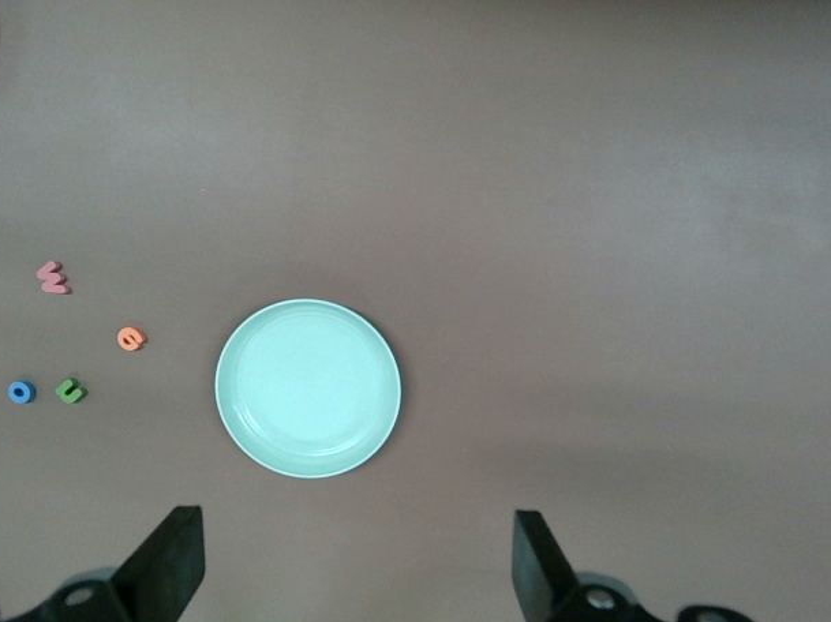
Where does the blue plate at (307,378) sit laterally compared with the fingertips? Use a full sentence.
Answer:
For the fingers to line up with the blue plate at (307,378), the hand should shift 3.3 inches left.
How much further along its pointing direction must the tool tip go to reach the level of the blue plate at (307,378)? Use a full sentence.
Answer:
For the fingertips to be even with the blue plate at (307,378), the arm must advance 16.4 inches.
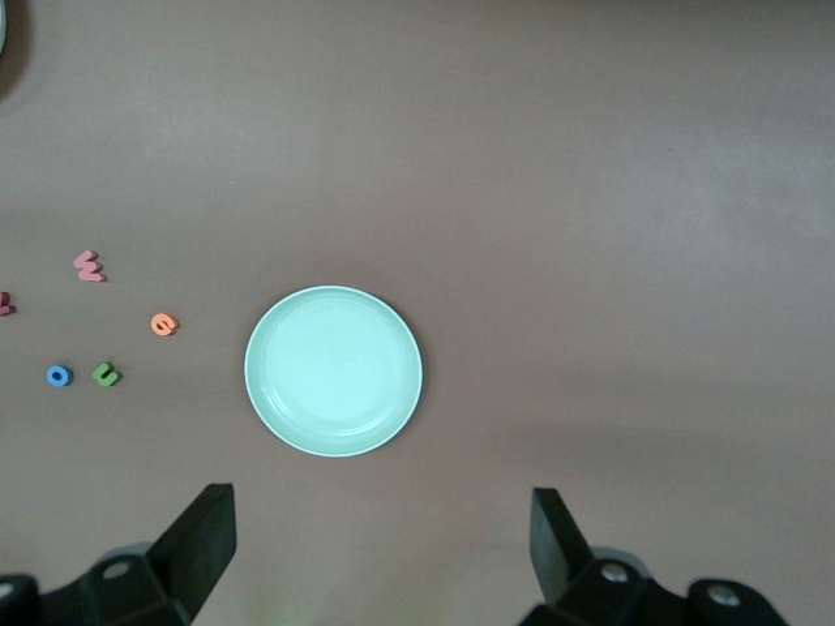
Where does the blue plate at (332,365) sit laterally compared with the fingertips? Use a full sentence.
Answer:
For the fingers to line up with the blue plate at (332,365), the hand should shift 3.4 inches left.
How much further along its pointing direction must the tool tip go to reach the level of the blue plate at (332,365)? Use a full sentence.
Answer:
For the fingertips to be even with the blue plate at (332,365), the arm must advance 16.4 inches.
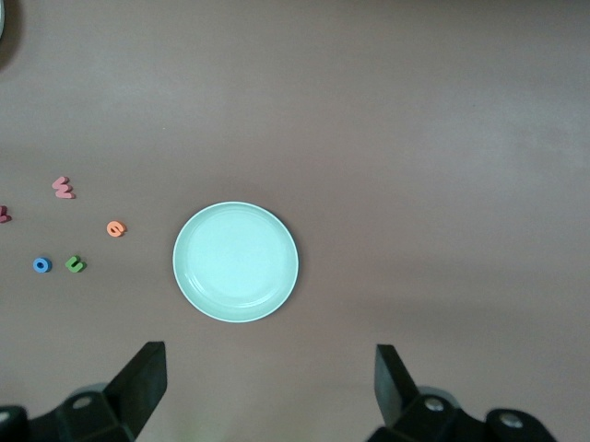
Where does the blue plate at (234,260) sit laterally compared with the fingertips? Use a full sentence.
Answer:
For the fingers to line up with the blue plate at (234,260), the hand should shift 3.4 inches left.
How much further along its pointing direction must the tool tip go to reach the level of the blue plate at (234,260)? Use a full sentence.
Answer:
For the fingertips to be even with the blue plate at (234,260), the arm must advance 16.5 inches.
